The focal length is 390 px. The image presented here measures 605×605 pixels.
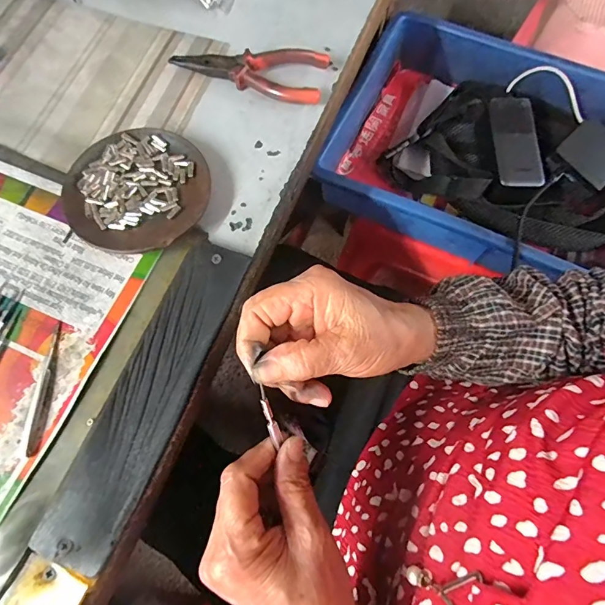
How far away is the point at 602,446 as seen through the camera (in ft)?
0.618

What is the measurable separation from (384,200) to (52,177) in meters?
0.323

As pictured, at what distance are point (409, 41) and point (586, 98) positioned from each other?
247mm

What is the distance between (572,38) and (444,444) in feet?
2.608

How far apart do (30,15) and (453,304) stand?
19.67 inches

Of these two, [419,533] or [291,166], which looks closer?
[419,533]

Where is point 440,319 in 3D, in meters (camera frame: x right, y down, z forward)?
(0.089, 0.011, 0.252)

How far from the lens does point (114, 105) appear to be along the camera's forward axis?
36.5 centimetres

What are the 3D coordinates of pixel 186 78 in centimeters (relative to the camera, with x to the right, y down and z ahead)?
(-11.0, -21.2, 37.1)

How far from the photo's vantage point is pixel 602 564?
0.171m

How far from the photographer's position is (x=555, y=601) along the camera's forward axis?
6.85 inches

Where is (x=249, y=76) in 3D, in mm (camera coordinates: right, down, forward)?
(-48, -206, 357)

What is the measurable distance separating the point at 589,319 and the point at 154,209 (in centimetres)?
34.5

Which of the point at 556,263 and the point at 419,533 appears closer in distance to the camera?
the point at 419,533

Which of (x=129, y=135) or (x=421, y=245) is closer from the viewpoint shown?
(x=129, y=135)

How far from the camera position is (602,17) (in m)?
0.648

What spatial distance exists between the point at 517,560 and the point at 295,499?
11.6 centimetres

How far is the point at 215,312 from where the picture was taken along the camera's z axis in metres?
0.291

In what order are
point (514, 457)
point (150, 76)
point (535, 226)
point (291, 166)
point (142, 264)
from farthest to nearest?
1. point (535, 226)
2. point (150, 76)
3. point (291, 166)
4. point (142, 264)
5. point (514, 457)

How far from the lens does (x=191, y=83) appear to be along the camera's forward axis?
14.53 inches

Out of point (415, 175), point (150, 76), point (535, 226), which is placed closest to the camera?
point (150, 76)

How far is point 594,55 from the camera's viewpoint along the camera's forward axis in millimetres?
695

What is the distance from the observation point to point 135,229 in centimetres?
30.8
